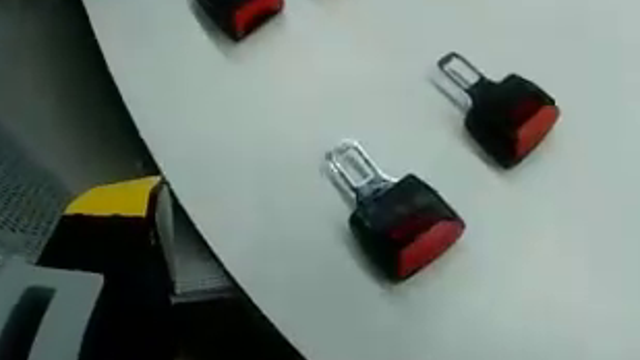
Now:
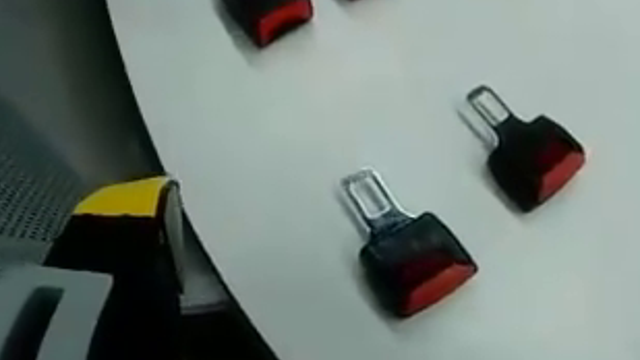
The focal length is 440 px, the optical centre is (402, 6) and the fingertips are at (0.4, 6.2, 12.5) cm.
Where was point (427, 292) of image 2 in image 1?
[419, 254]
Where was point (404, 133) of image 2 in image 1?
[381, 105]
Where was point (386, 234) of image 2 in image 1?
[372, 200]
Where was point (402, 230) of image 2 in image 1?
[387, 195]
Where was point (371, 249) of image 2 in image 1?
[360, 216]
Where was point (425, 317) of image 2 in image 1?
[420, 278]
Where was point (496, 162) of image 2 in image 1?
[472, 123]
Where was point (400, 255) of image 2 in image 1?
[388, 220]
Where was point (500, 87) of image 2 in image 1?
[468, 54]
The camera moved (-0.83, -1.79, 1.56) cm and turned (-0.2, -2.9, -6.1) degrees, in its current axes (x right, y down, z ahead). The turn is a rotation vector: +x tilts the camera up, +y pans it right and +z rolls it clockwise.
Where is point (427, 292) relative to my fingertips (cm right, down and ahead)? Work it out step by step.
Same point in image 1: (419, 254)
Lens distortion: too large to triangulate
Estimated depth ≈ 19.5 cm
Right of the camera ≈ 1.3 cm
Down from the camera ≈ 15.0 cm
Offset = (right, down, depth) - fingertips = (1.3, 15.0, 19.5) - (0.4, 6.2, 12.5) = (0.9, 8.8, 7.0) cm
Between the fingers? no
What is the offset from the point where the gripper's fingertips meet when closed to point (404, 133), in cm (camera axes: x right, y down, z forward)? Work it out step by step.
Same point in image 1: (381, 105)
Lens distortion: too large to triangulate
Estimated depth ≈ 28.5 cm
Right of the camera ≈ 0.2 cm
Down from the camera ≈ 8.5 cm
Offset = (right, down, depth) - fingertips = (0.2, 8.5, 28.5) - (0.4, 6.2, 12.5) = (-0.2, 2.3, 16.0) cm
Between the fingers? no
